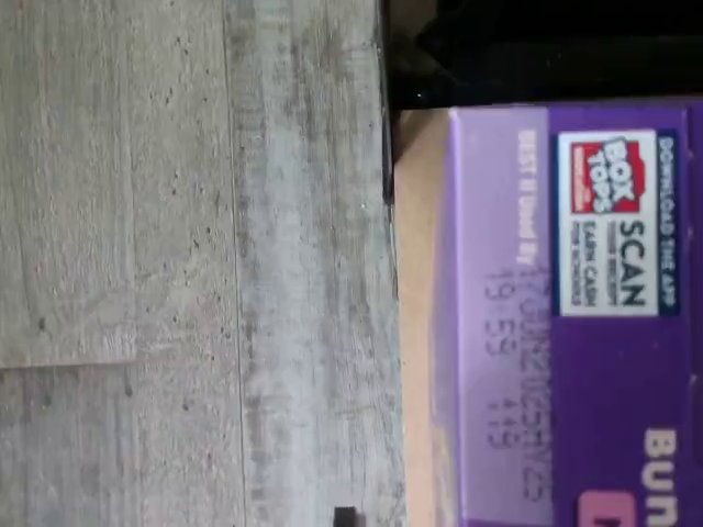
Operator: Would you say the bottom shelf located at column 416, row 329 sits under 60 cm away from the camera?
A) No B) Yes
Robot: B)
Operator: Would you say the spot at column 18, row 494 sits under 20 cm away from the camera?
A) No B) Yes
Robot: A)
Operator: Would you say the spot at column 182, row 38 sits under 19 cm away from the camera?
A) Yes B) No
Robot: B)
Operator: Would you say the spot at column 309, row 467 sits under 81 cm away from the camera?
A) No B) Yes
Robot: B)
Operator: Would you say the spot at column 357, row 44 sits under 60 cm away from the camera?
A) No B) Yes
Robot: B)
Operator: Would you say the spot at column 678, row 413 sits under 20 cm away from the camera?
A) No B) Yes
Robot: B)
